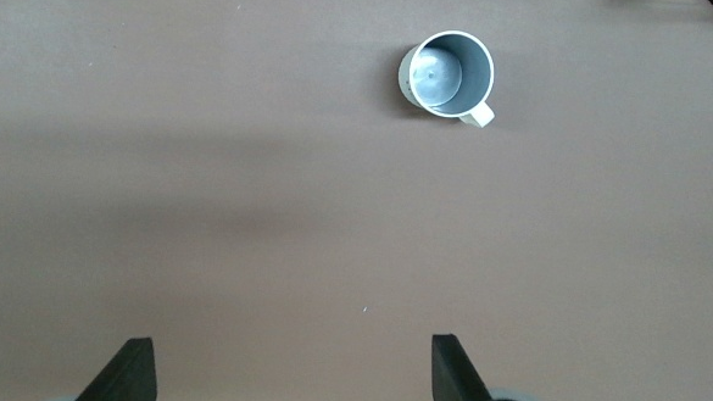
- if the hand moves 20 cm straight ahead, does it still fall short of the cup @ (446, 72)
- yes
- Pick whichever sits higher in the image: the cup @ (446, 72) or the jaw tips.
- the cup @ (446, 72)
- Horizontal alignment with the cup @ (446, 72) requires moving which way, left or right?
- right
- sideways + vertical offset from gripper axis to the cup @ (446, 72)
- right: 15.1 cm / up: 12.8 cm
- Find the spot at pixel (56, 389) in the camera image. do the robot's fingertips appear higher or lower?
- higher
